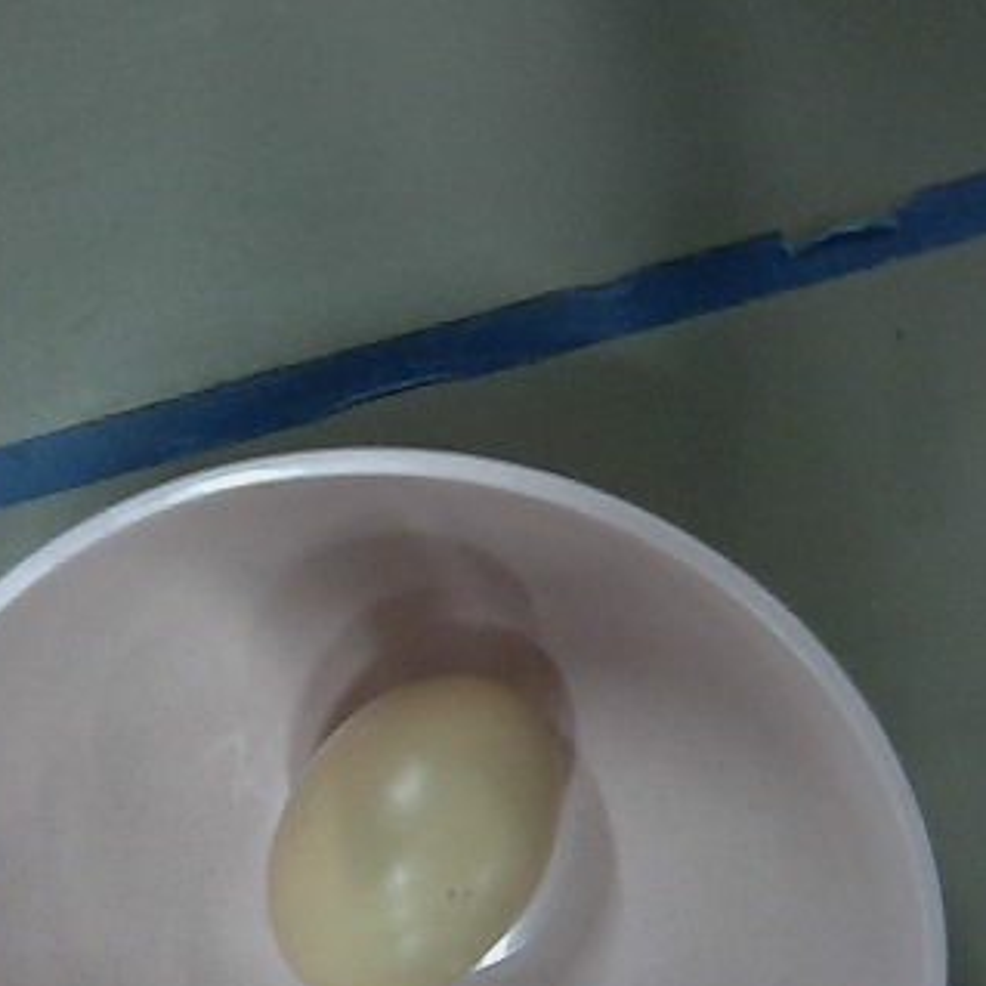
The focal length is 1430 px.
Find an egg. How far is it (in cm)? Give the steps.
Position in the image: (415, 836)
Edge pixels: (307, 773), (524, 909)
Apparent size = √((524 - 307)² + (909 - 773)²) = 256 px
Physical size ≈ 4.0 cm
Distance from the camera = focal length × physical size / apparent size = 1430 × 4.0 / 256 = 22.3 cm
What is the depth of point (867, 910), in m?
0.19
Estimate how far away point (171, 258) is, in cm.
23.5
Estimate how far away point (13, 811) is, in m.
0.22
